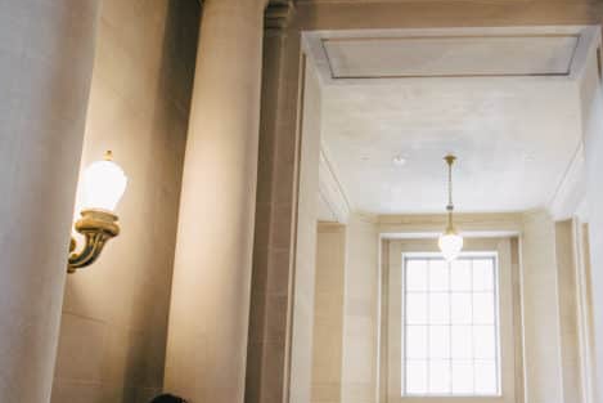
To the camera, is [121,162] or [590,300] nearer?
[121,162]

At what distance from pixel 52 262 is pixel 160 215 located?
2.23 metres

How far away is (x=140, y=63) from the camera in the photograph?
4.61 metres

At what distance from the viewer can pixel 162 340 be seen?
453cm

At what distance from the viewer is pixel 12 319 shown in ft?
7.36

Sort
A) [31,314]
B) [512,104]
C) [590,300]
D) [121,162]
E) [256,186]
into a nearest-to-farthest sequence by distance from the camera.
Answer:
1. [31,314]
2. [121,162]
3. [256,186]
4. [512,104]
5. [590,300]

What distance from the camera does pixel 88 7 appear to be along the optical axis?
2.78 m

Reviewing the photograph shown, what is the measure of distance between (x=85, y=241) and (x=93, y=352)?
75cm

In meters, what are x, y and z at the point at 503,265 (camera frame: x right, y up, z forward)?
(3.91, -1.23, 11.17)

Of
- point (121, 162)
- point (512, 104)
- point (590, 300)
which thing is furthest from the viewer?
point (590, 300)

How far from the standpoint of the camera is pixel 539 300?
34.1 feet

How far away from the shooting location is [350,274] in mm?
11108

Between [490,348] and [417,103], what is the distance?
226 inches

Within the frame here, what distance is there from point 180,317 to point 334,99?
13.7ft

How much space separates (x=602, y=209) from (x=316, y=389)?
711 cm

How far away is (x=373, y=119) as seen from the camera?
8.00 metres

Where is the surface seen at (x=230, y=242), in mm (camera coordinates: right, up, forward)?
(-448, -300, 4358)

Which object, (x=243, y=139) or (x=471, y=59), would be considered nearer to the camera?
(x=243, y=139)

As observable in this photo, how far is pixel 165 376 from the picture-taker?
4132mm

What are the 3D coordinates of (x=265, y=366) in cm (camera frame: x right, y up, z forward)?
(-26, -128, 473)

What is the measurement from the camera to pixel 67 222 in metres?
2.53

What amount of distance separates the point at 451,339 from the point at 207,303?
8.07m
